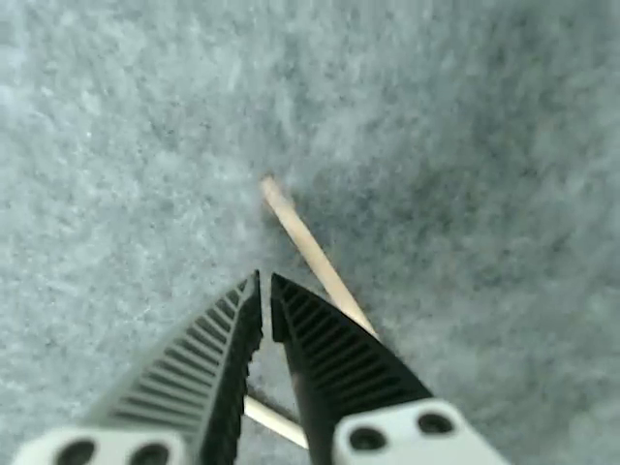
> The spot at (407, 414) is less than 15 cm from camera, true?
yes
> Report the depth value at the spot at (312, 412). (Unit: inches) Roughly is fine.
3 in
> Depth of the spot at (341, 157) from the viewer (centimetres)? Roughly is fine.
12 cm
